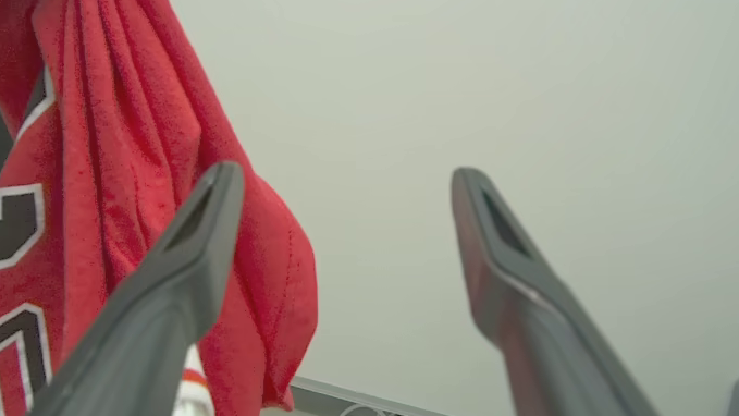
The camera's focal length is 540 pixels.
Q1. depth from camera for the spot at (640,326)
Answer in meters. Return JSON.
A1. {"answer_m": 0.690}

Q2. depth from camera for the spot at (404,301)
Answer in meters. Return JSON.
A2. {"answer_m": 0.781}

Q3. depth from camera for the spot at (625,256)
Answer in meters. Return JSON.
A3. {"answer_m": 0.667}

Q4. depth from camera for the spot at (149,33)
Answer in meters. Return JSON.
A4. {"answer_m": 0.138}

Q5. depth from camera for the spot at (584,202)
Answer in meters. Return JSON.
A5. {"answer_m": 0.660}

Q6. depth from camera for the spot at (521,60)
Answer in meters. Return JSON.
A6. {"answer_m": 0.627}

